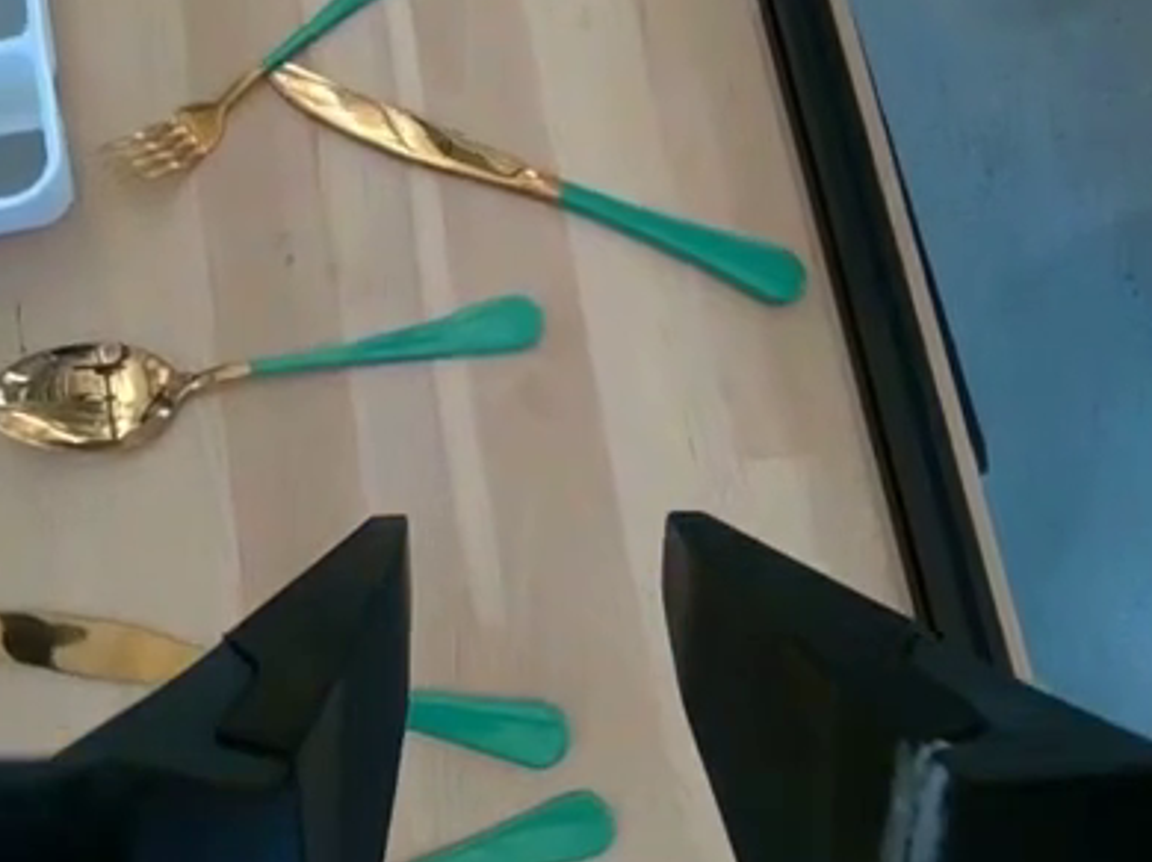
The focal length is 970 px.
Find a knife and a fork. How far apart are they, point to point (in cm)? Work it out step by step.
Knife: pixel (742, 261), depth ≈ 37.4 cm
Fork: pixel (160, 152), depth ≈ 38.3 cm
Difference across the image ≈ 23.3 cm
Depth difference = 38.3 − 37.4 = 0.9 cm
Distance = √(difference across the image² + depth difference²) = √(23.3² + 0.9²) = 23.3 cm
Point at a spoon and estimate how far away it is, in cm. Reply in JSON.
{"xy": [87, 394], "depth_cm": 34.9}
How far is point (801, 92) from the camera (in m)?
0.39
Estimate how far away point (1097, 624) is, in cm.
115.9
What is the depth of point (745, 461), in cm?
36.0
